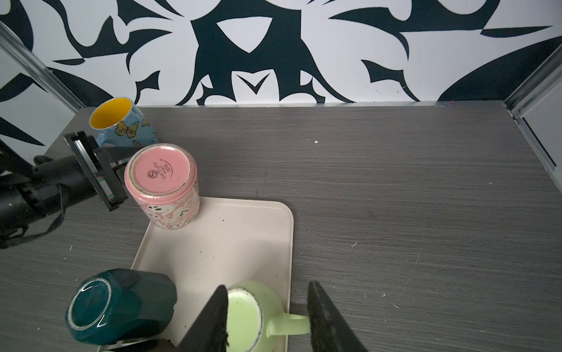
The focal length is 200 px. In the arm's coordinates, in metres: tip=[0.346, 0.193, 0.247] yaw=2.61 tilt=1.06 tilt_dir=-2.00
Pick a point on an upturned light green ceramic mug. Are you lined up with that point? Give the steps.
Upturned light green ceramic mug: pixel (246, 316)
Where the gripper would land if lowered straight down: (294, 308)
Offset right in the image: about -0.043 m
Offset up in the image: about -0.009 m
Image right, in the arm's axes = (cos(yaw), sin(yaw)) = (cos(2.61), sin(2.61)) = (-0.862, 0.507)
Image up, in the arm's axes = (-sin(yaw), cos(yaw)) = (-0.507, -0.862)
Move = offset right * image right + offset up * image up = -0.043 * (-0.862, 0.507) + (-0.009) * (-0.507, -0.862) = (0.042, -0.014) m
Target = tip + move = (0.346, 0.193) + (0.042, -0.014) = (0.388, 0.179) m
Length of the move = sqrt(0.042^2 + (-0.014)^2) = 0.044 m
Lined up (within 0.02 m)? 0.044 >= 0.02, so no
